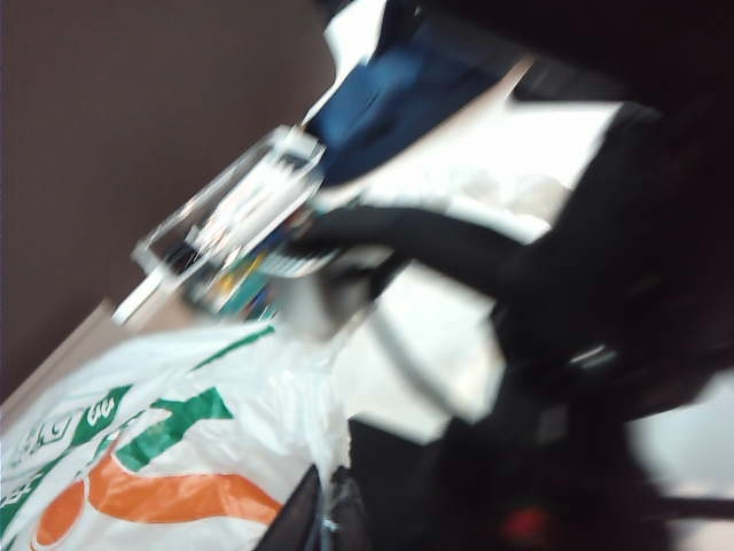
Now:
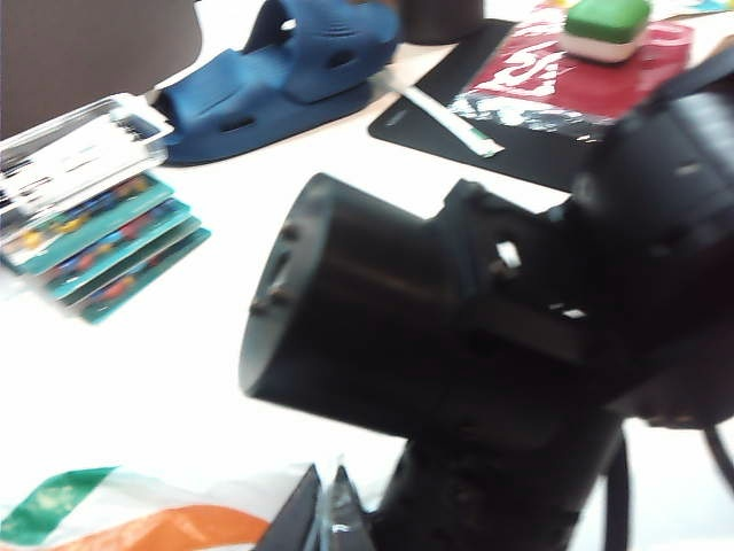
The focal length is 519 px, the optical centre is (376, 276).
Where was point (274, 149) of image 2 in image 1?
[419, 149]
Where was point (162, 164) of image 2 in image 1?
[318, 189]
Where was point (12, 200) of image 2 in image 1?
[204, 250]
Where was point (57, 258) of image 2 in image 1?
[247, 298]
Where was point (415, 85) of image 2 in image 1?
hidden
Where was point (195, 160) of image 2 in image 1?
[348, 178]
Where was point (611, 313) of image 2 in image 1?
moved
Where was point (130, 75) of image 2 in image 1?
[278, 114]
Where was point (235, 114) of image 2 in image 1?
[377, 122]
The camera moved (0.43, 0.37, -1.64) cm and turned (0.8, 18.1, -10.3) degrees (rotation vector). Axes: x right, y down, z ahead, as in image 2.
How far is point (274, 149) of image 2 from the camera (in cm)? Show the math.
Match in image 1: (419, 149)
Lens distortion: small
Corrected for the turn = (419, 149) rotated by (-0.8, -18.1, 10.3) degrees = (276, 149)
Shift in x = 276 - 274 = 2 px, too small to triangulate
Depth: about 56.1 cm
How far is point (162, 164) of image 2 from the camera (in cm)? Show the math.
Match in image 1: (318, 189)
Lens distortion: small
Corrected for the turn = (318, 189) rotated by (-0.8, -18.1, 10.3) degrees = (159, 164)
Shift in x = 159 - 162 = -3 px, too small to triangulate
Depth: about 55.3 cm
